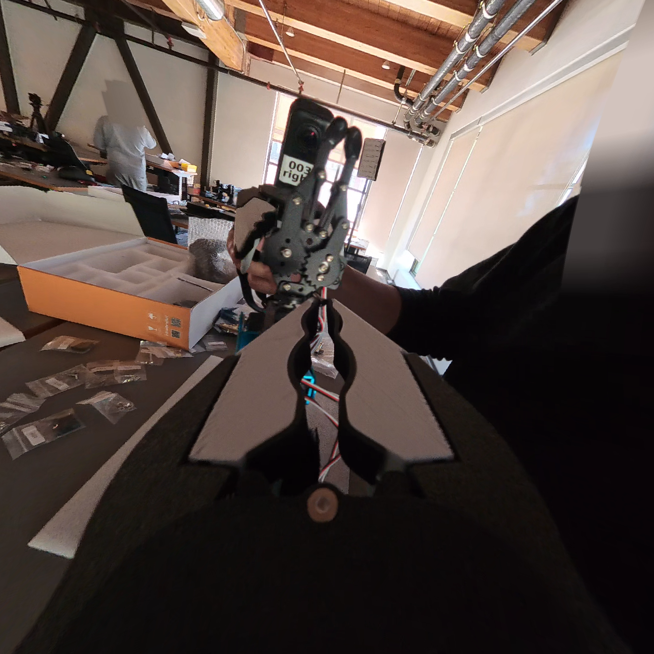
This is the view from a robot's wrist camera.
<question>How far is the white mat at (76, 516) from where the picture was taken?
1: 45.3 cm
2: 26.0 cm
3: 78.7 cm</question>
<answer>2: 26.0 cm</answer>
<question>What is the Euclidean distance between the white mat at (76, 516) and the spot at pixel (456, 182)?
1: 4111.9 cm
2: 997.7 cm
3: 2025.4 cm
4: 491.4 cm</question>
<answer>4: 491.4 cm</answer>
<question>depth of the spot at pixel (7, 541)
1: 15.3 cm
2: 23.5 cm</question>
<answer>2: 23.5 cm</answer>
<question>How far away does the open orange box at (106, 308) sit from the point where this was shot?
1: 123.1 cm
2: 29.6 cm
3: 47.6 cm
4: 76.5 cm</question>
<answer>3: 47.6 cm</answer>
